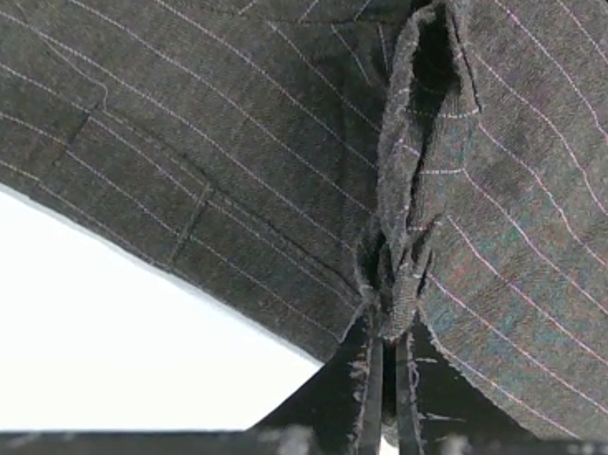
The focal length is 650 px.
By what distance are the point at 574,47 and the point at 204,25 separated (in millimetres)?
114

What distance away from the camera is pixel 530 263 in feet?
0.651

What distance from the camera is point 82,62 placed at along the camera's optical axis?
0.193 meters

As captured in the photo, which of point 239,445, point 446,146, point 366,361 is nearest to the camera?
point 239,445

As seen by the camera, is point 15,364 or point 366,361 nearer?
point 366,361

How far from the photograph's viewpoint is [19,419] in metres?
0.193

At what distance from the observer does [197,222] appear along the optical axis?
0.207 m

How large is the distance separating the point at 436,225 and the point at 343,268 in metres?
0.038

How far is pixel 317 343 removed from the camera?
211 mm

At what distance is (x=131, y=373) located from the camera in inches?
7.77

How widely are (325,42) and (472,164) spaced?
0.063m

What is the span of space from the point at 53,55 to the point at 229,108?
5.0 cm

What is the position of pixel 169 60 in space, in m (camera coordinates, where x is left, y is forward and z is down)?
(0.040, 0.200, -0.050)

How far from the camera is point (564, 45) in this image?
0.618 ft

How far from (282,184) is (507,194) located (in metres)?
0.071

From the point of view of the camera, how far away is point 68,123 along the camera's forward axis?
0.198m

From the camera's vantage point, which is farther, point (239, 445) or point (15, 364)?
point (15, 364)

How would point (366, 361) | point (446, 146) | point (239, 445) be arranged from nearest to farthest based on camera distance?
point (239, 445) → point (366, 361) → point (446, 146)

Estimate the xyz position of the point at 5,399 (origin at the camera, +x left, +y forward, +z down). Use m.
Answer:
(0.084, 0.192, 0.049)

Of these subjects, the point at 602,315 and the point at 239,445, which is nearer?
the point at 239,445

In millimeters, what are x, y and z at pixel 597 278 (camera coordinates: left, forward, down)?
(-99, 205, 17)

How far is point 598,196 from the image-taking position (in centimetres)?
20.1

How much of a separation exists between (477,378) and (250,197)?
0.092 metres
